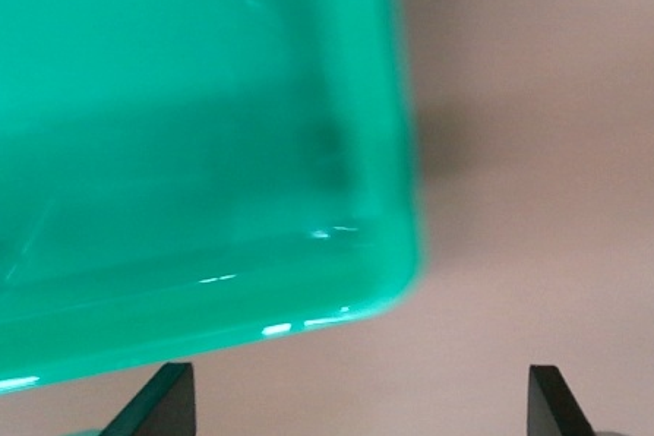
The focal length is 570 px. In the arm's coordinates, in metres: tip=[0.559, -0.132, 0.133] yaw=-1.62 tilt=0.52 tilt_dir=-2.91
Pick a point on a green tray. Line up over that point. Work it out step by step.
Green tray: at (168, 155)
Spot straight below the gripper: (331, 137)
Gap right in the picture: about -0.077 m
Gap up in the picture: about -0.001 m
Picture right, in the arm's axes = (cos(yaw), sin(yaw)) = (cos(-1.62), sin(-1.62)) = (-0.049, -0.999)
Picture up, in the arm's axes = (-sin(yaw), cos(yaw)) = (0.999, -0.049)
Move = gap right * picture right + gap up * picture up = -0.077 * (-0.049, -0.999) + (-0.001) * (0.999, -0.049) = (0.003, 0.077) m
Target = tip + move = (0.559, -0.132) + (0.003, 0.077) = (0.562, -0.055) m
Length of the move = sqrt(0.003^2 + 0.077^2) = 0.077 m
Lined up before the move (within 0.02 m)? 0.077 >= 0.02, so no
